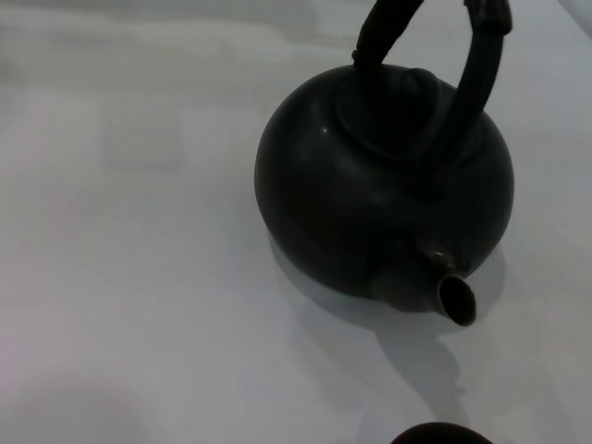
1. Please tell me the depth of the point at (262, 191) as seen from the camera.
26cm
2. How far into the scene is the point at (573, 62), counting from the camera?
48cm
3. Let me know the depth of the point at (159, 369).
25cm
